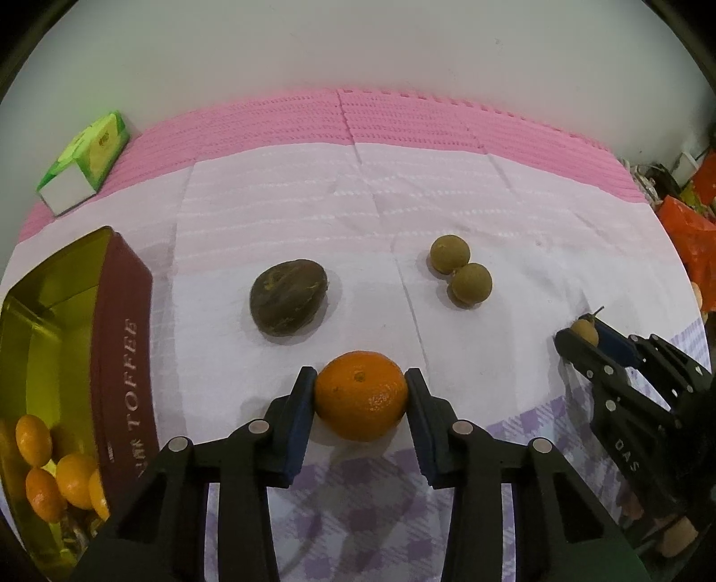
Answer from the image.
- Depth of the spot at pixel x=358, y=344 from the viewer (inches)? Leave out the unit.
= 5.6
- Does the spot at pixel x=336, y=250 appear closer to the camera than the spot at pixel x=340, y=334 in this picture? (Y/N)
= N.
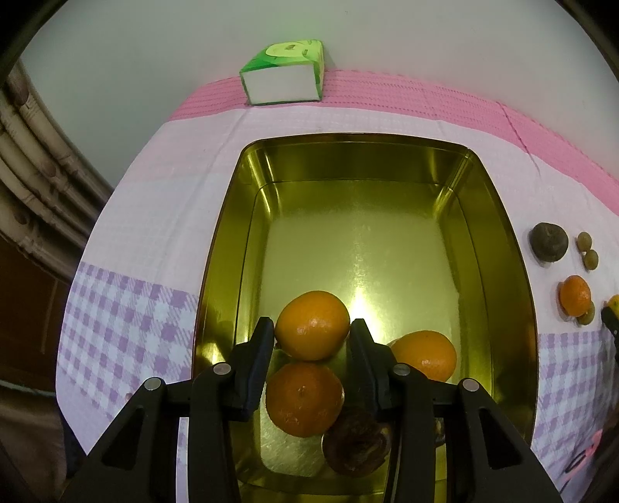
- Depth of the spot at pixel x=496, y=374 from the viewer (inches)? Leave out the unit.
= 4.3
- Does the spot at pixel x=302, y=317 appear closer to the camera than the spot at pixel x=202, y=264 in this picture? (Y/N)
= Y.
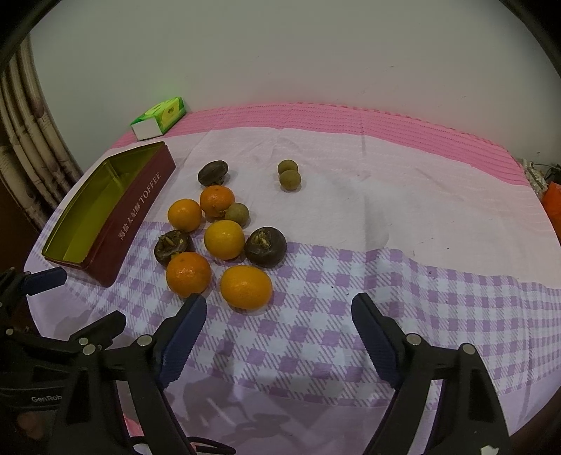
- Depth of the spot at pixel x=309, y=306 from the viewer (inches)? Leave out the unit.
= 6.7
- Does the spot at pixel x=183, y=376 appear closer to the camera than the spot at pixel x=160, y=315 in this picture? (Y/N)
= Y.
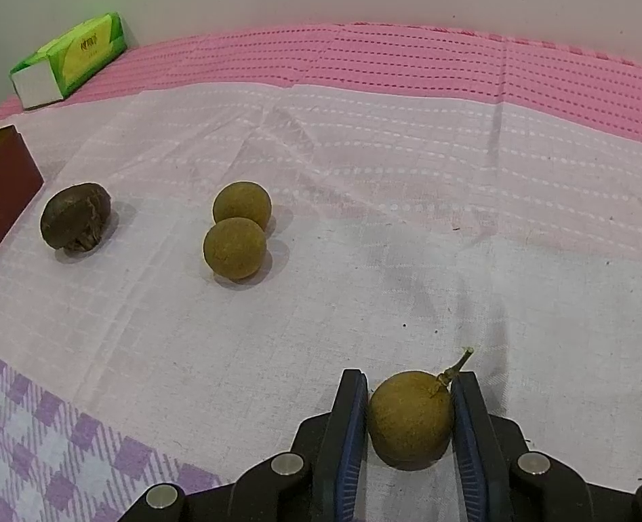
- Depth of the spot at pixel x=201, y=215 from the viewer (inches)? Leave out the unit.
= 7.8
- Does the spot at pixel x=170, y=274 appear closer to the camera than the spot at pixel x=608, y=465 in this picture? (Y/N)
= N.
